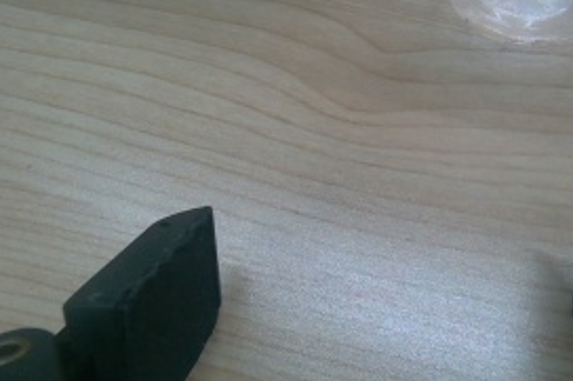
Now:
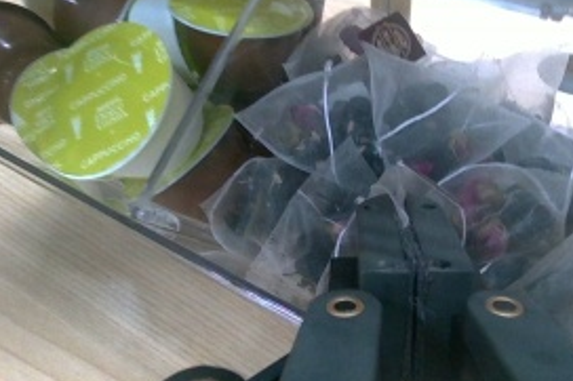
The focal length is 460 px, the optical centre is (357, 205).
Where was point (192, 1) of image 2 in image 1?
out of view
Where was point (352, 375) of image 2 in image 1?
on the gripper
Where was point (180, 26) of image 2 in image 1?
out of view
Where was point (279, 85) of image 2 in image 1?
out of view
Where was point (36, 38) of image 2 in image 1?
out of view
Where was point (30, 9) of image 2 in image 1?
out of view
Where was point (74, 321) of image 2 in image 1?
out of view
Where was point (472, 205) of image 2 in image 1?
out of view
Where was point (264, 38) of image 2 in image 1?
out of view
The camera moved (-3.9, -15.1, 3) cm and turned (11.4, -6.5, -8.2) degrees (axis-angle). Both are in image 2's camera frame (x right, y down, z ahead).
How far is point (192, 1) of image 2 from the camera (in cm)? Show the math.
Match in image 1: out of view, so can't triangulate
Depth by eye ≈ 16.9 cm
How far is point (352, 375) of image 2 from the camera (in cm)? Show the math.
Match in image 1: it moves with the camera, so can't triangulate
Depth by eye ≈ 5.6 cm
